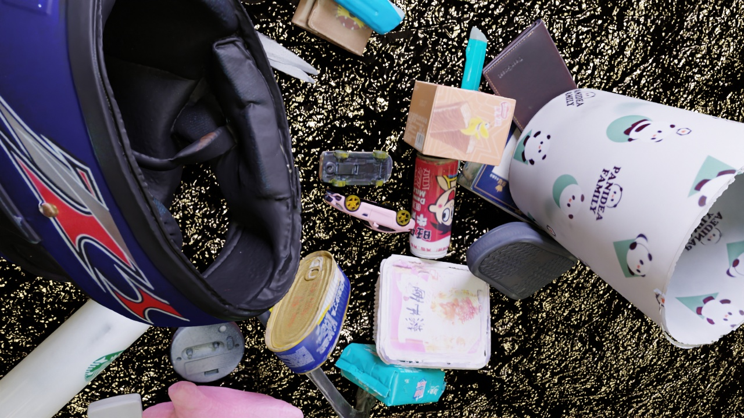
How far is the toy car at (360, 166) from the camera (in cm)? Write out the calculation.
Edge pixels: (319, 168), (392, 168)
Real size ≈ 8.7 cm
Apparent size = 392 - 319 = 73 px
Focal length ≈ 530 px
Distance from the camera = focal length * real size / apparent size = 530 * 8.7 / 73 = 63.2 cm
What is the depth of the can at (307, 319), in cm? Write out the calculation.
Edge pixels: (340, 268), (283, 362)
Real size ≈ 12.8 cm
Apparent size = sqrt((340 - 283)^2 + (362 - 268)^2) = 110 px
Distance from the camera = focal length * real size / apparent size = 530 * 12.8 / 110 = 61.7 cm
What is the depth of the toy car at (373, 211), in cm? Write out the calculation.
Edge pixels: (324, 200), (414, 227)
Real size ≈ 11.5 cm
Apparent size = sqrt((414 - 324)^2 + (227 - 200)^2) = 94 px
Distance from the camera = focal length * real size / apparent size = 530 * 11.5 / 94 = 64.8 cm
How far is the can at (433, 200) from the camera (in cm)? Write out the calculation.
Edge pixels: (437, 157), (427, 258)
Real size ≈ 13.1 cm
Apparent size = sqrt((437 - 427)^2 + (258 - 157)^2) = 101 px
Distance from the camera = focal length * real size / apparent size = 530 * 13.1 / 101 = 68.7 cm
